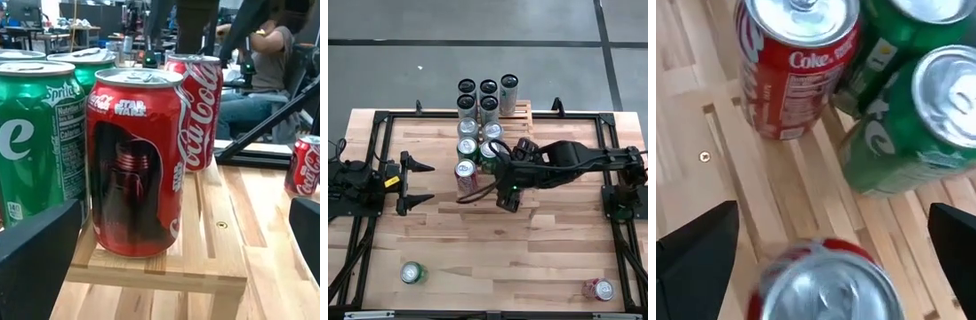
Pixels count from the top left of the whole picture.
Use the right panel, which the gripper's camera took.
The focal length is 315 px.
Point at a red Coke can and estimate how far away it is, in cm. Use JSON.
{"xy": [791, 57], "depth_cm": 14.6}
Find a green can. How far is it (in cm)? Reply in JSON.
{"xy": [937, 117], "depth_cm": 14.0}
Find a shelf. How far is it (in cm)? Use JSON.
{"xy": [786, 195], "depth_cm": 24.7}
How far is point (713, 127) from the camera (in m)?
0.251
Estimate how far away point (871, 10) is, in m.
0.167
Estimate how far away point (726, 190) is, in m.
0.240
